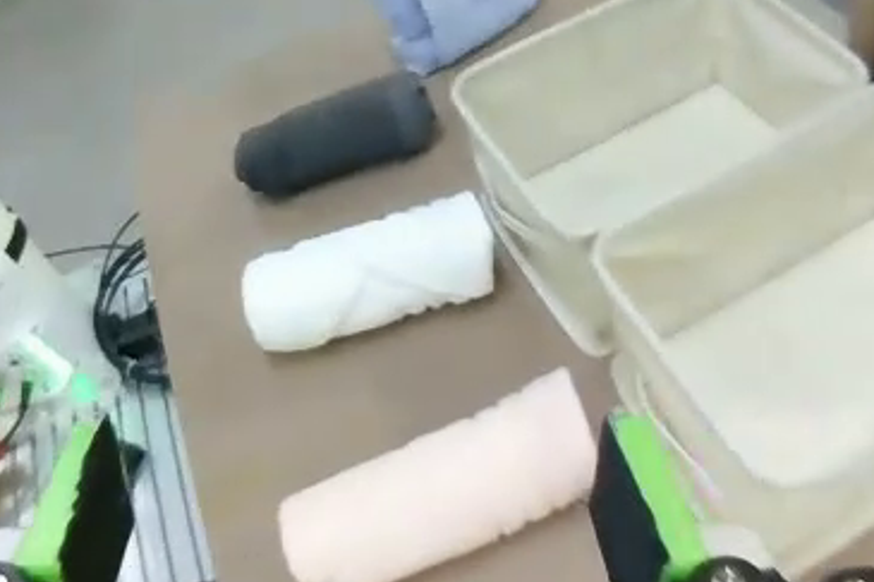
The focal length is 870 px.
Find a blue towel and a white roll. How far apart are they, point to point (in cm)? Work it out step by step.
Blue towel: pixel (444, 1), depth ≈ 92.9 cm
White roll: pixel (353, 279), depth ≈ 69.6 cm
Gap in the image plane ≈ 29.7 cm
Depth gap = 92.9 - 69.6 = 23.3 cm
Straight-line distance = sqrt(gap in the image plane^2 + depth gap^2) = sqrt(29.7^2 + 23.3^2) = 37.7 cm
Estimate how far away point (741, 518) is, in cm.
44.0
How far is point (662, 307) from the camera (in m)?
0.600
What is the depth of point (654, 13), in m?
0.727
